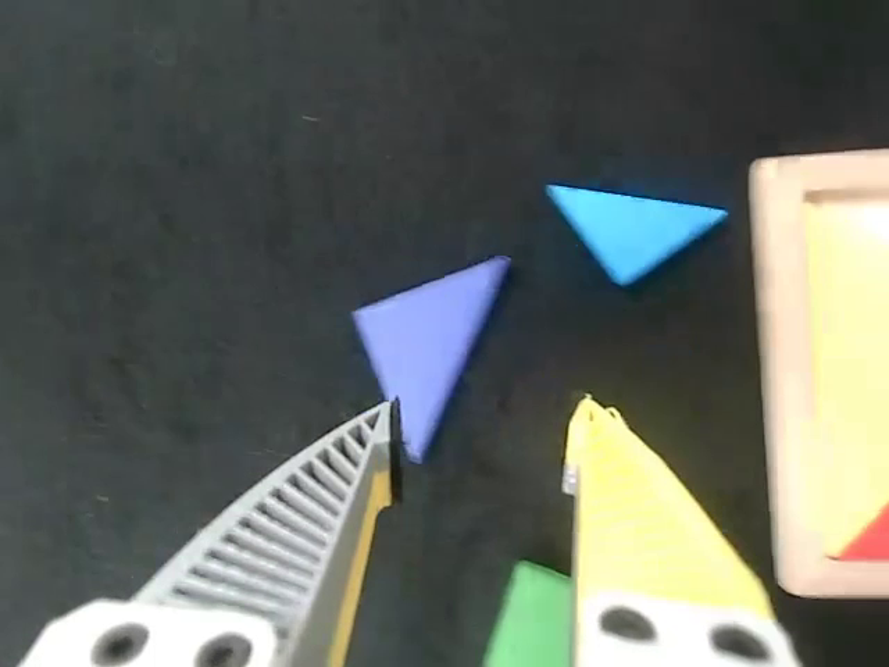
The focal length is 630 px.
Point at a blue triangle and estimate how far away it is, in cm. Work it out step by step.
Pixel: (631, 232)
Endpoints: (624, 284), (637, 197)
Size in the image = sqrt((637 - 624)^2 + (284 - 197)^2) = 88 px
Physical size: about 2.4 cm
Distance = focal length * physical size / size in the image = 630 * 2.4 / 88 = 17.2 cm
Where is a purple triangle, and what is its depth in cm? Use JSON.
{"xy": [418, 332], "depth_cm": 18.3}
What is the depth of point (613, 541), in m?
0.092
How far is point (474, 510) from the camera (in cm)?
19.1
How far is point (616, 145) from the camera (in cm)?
18.2
